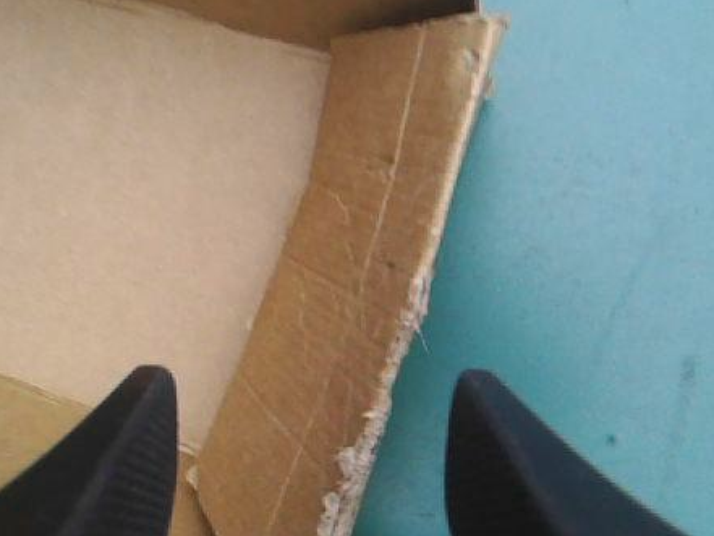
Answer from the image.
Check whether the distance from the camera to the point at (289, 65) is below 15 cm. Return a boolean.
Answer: False
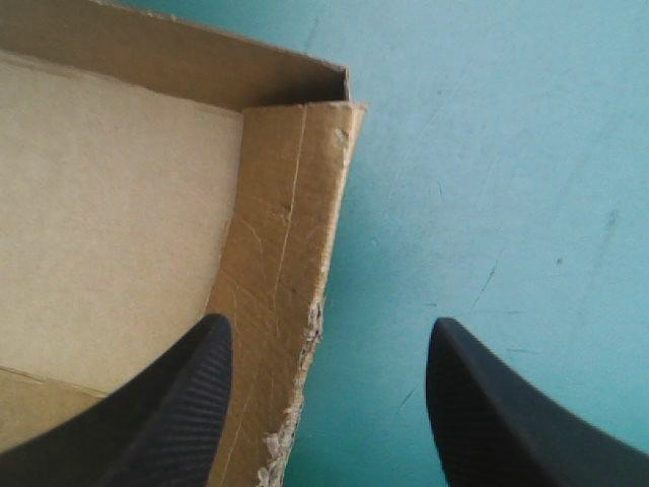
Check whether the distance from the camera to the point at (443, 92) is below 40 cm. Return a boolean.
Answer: True
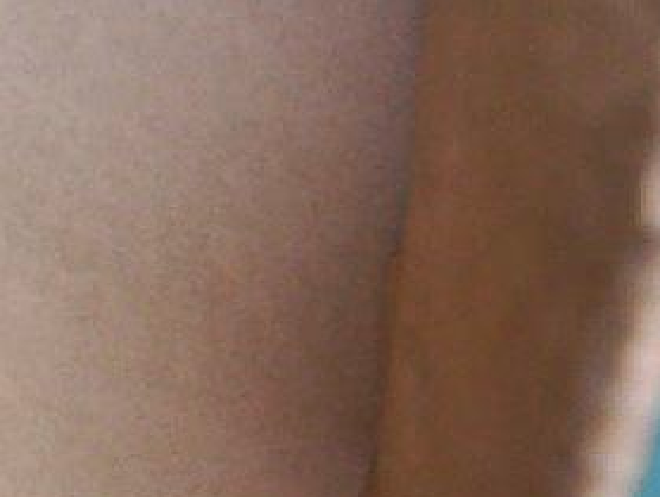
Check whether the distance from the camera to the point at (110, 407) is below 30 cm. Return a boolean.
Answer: True
